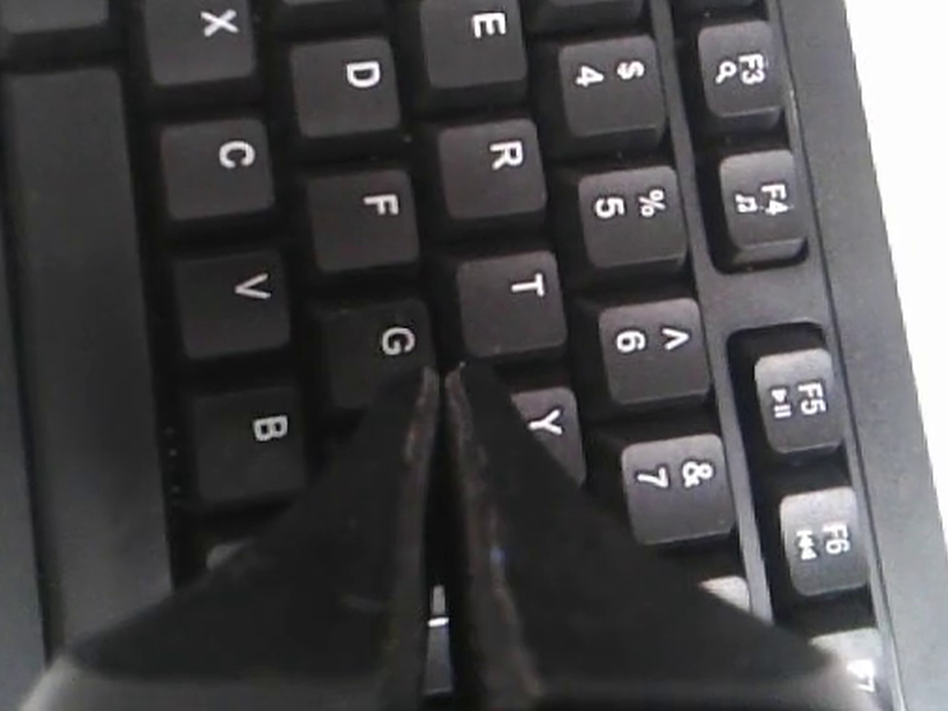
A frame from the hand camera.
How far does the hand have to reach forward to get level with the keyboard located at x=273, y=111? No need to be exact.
3 centimeters.
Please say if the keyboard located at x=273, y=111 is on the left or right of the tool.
Left.
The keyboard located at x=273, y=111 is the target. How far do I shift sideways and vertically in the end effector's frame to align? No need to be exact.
Left by 2 centimeters and up by 4 centimeters.
